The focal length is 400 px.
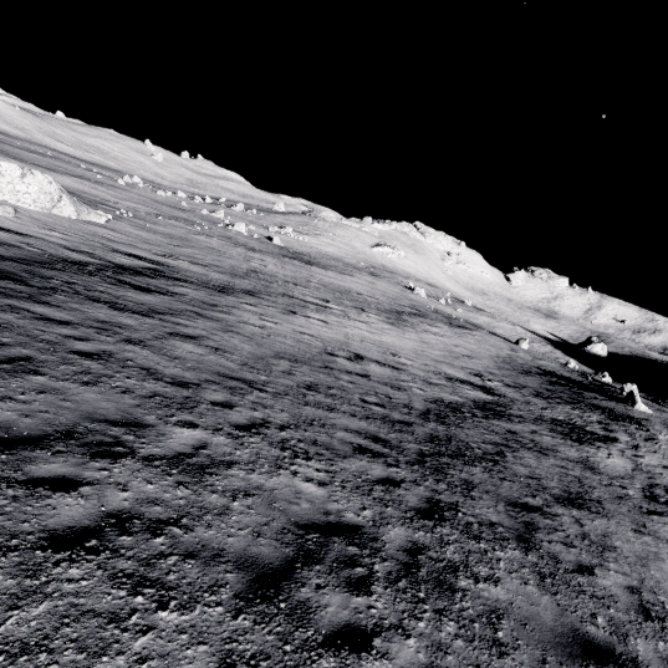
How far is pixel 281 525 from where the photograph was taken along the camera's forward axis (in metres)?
5.88

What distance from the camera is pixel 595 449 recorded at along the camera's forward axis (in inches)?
676

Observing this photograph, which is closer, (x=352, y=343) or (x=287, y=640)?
(x=287, y=640)

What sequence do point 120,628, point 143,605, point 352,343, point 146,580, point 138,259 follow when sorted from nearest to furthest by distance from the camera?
point 120,628
point 143,605
point 146,580
point 352,343
point 138,259

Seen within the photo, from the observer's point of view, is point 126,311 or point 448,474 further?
point 126,311

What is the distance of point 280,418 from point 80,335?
547 centimetres

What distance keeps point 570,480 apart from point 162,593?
12629 millimetres

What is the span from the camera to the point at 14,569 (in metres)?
3.89

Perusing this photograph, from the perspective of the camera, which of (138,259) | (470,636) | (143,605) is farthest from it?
(138,259)

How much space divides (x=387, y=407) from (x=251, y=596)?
909cm

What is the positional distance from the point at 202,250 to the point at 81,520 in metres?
30.7

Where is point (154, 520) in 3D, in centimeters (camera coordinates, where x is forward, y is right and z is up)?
(512, -230, -242)

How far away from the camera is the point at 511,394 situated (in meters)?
22.1

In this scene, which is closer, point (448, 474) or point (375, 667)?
point (375, 667)

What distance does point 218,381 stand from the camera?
10427 millimetres

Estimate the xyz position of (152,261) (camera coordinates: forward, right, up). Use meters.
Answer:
(22.87, -10.10, 3.96)

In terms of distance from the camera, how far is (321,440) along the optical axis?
9.10 m

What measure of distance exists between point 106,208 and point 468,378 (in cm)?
3519

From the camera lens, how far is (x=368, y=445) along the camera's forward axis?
383 inches

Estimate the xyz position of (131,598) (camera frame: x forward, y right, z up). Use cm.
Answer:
(397, -203, -268)

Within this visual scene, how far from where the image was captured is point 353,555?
576cm

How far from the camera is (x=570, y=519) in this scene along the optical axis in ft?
31.3

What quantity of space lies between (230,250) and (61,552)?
3604 cm
